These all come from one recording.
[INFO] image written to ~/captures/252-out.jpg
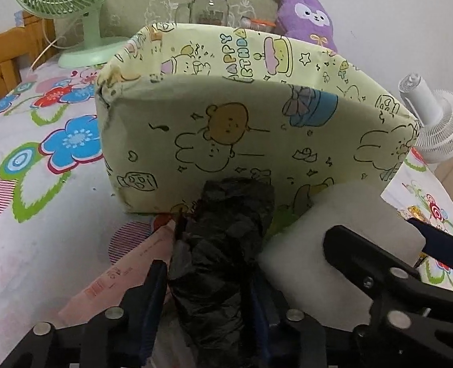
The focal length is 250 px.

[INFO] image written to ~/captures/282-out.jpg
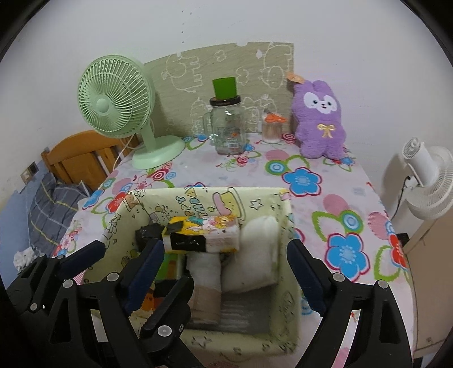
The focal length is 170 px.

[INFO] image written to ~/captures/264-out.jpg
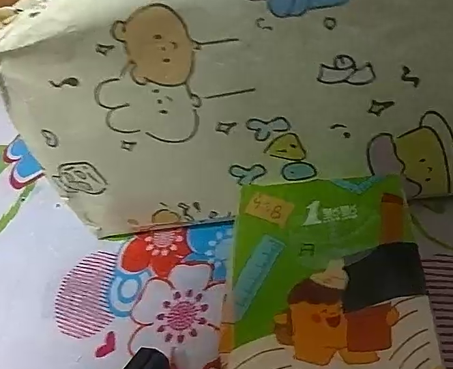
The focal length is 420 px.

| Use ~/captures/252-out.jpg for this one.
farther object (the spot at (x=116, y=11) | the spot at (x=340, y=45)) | the spot at (x=340, y=45) |
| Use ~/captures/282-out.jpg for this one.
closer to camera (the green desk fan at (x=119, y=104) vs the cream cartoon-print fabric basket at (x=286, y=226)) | the cream cartoon-print fabric basket |
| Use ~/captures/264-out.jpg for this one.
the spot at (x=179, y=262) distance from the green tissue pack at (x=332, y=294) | 0.069 metres |
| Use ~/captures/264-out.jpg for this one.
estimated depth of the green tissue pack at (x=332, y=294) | 0.105 metres |
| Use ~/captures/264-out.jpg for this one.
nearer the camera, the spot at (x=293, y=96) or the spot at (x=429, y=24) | the spot at (x=429, y=24) |
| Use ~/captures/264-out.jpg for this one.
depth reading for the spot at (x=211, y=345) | 0.127 metres |
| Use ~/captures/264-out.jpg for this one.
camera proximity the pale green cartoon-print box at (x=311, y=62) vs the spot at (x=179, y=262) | the pale green cartoon-print box at (x=311, y=62) |
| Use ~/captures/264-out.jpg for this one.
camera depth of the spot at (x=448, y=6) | 0.089 metres |
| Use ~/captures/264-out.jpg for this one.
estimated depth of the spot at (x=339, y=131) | 0.121 metres |
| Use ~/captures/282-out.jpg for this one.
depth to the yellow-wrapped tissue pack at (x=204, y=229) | 0.162 metres |
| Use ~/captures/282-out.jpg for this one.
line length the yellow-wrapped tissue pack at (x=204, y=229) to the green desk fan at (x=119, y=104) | 0.319 metres |
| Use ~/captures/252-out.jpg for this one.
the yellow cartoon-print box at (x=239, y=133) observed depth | 0.114 metres |
